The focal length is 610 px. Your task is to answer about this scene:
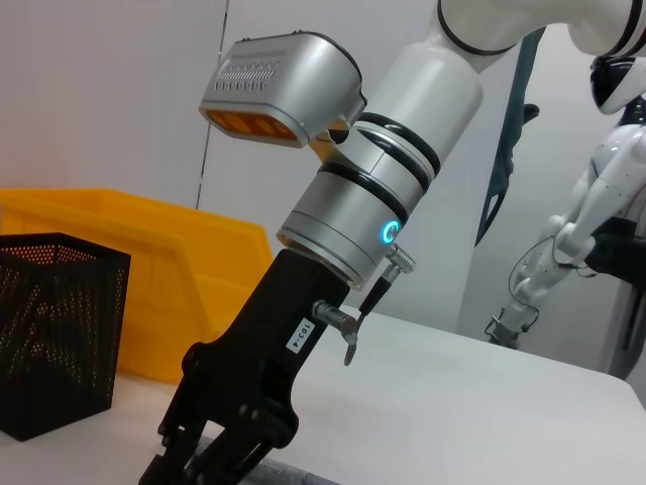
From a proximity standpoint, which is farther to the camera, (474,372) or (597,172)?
(597,172)

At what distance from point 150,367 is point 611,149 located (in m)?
1.720

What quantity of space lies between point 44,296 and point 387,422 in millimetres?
273

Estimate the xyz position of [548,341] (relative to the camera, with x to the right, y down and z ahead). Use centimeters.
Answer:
(89.4, 37.0, 238.7)

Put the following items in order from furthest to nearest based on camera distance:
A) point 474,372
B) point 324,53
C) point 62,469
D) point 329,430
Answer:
point 474,372, point 329,430, point 62,469, point 324,53

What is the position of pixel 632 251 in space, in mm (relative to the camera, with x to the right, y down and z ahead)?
(947, 18, 1862)

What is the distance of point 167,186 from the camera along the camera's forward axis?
2.690 feet

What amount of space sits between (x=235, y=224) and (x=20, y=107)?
0.707 feet

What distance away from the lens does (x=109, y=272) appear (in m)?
0.395

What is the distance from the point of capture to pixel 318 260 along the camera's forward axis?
32.9cm

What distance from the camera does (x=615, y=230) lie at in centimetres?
188.8

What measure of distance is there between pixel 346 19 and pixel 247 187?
0.268m

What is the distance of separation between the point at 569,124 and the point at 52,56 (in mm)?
2122

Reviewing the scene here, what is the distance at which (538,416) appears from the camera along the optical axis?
1.852ft

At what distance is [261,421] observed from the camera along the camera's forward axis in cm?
30.5

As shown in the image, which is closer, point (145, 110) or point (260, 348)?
point (260, 348)

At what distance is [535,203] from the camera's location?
238.0 centimetres

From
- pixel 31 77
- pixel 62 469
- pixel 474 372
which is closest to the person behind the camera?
pixel 62 469

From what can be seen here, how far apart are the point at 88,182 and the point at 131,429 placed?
0.342 metres

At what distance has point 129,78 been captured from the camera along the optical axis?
691 millimetres

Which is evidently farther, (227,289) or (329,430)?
(227,289)

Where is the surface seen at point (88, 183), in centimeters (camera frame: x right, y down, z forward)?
(-24.5, -6.6, 66.5)

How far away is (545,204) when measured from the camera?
2.372m
